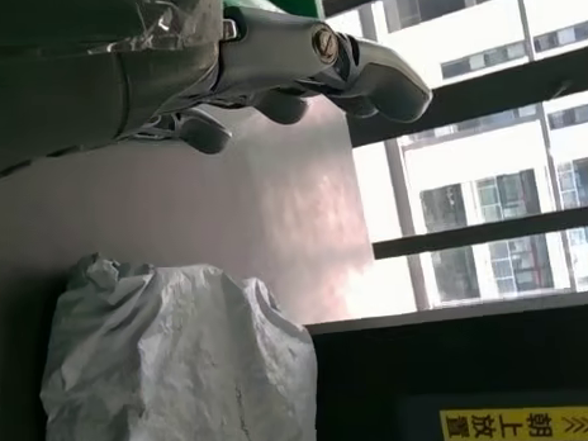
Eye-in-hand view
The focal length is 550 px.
Of the two, the spot at [563, 389] and the spot at [341, 425], which is closest to the camera? Reply in plain English.
Looks like the spot at [563, 389].
Estimate how far from the lens the spot at [556, 394] is. Answer in centimetres. Reply in plain English.
The spot at [556, 394] sits about 29.3 cm away.
How far into the scene is the spot at [537, 369], counting from the camera, in centimetres? Reply in plain English.
29.7 cm, roughly.
